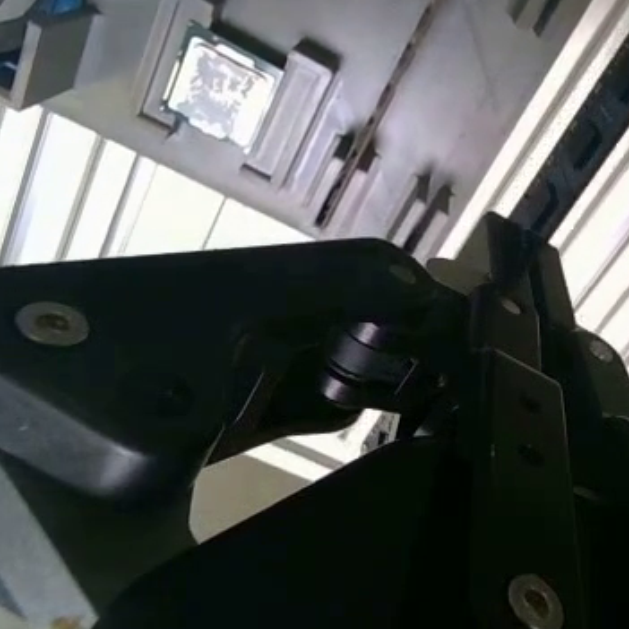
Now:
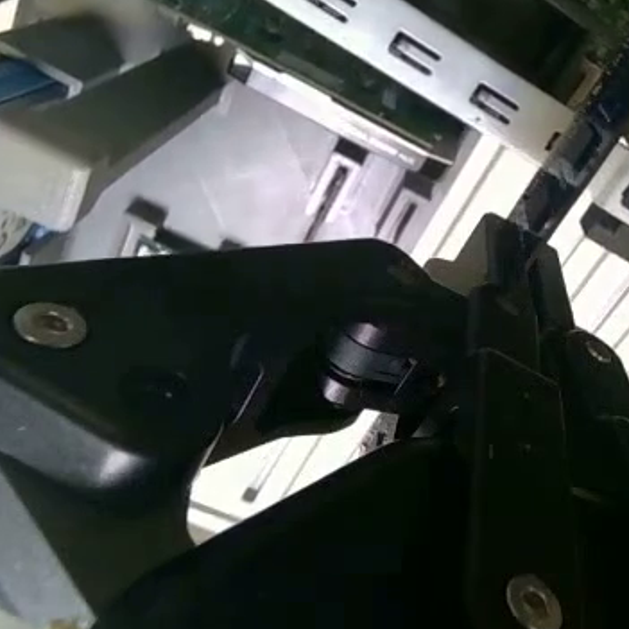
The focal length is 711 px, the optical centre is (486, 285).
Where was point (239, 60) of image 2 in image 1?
out of view
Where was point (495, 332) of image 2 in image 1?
on the gripper
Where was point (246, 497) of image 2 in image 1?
hidden
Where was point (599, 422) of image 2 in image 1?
on the gripper
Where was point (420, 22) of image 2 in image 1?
out of view
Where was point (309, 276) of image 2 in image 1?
on the gripper
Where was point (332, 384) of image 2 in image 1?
on the gripper
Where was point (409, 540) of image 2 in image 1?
on the gripper
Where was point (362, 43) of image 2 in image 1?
out of view
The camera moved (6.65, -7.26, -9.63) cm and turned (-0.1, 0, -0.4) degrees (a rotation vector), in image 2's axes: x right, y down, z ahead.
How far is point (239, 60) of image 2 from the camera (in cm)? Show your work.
Match in image 1: out of view, so can't triangulate
Depth ≈ 25.9 cm
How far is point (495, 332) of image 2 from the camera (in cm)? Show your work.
Match in image 1: it moves with the camera, so can't triangulate
Depth ≈ 10.7 cm
